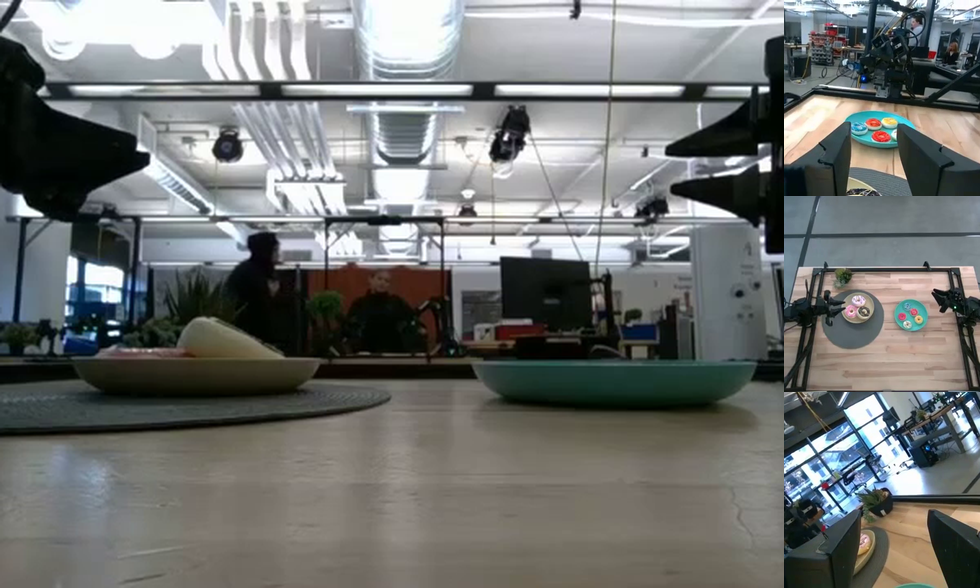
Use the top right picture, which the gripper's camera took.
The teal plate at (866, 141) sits 0.30m from the gripper's fingertips.
